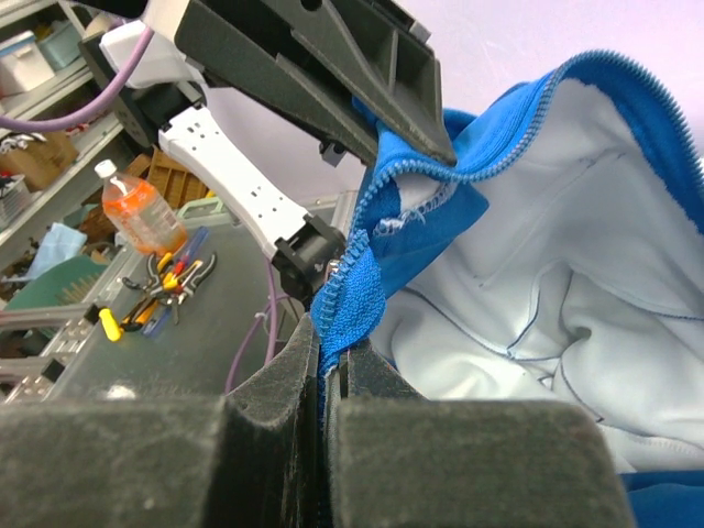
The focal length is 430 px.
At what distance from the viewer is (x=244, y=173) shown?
51.0 centimetres

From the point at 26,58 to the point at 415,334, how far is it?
264.0cm

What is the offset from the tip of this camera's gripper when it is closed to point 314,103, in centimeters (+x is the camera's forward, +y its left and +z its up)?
(1.1, 1.0, 8.0)

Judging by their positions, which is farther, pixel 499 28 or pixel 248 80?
pixel 499 28

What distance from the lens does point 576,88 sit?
15.5 cm

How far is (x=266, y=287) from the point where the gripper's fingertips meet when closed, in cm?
56.3

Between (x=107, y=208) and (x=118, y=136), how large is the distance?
2.13 metres

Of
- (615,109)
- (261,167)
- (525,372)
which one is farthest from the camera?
(261,167)

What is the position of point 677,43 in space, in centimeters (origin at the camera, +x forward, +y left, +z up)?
(55.5, -41.9, 29.1)

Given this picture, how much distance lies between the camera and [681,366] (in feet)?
1.10

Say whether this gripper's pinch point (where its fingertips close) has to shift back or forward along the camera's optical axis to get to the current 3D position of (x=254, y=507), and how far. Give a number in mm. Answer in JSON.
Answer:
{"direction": "back", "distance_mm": 102}

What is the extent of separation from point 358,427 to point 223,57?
0.18m

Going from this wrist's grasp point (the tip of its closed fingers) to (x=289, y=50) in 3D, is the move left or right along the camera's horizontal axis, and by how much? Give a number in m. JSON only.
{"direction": "left", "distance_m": 0.019}

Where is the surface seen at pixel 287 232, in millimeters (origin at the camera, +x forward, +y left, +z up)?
(507, 79, 40)

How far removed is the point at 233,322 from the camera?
25.96 inches

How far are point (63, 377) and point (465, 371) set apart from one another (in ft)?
2.15

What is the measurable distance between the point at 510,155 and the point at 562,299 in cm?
29.3

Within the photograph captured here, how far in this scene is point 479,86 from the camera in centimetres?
63.6

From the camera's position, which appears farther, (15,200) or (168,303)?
(15,200)

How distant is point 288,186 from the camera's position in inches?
33.45

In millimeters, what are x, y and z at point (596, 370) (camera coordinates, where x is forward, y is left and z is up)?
(348, -196, -84)

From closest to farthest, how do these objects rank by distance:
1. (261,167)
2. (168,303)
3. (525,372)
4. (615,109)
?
(615,109) < (525,372) < (168,303) < (261,167)

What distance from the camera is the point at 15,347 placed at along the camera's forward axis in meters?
0.80

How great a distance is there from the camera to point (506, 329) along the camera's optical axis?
37.2 cm

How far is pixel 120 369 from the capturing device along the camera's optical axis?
2.192 ft

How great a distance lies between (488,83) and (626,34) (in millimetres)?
177

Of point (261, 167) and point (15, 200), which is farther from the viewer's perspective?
point (15, 200)
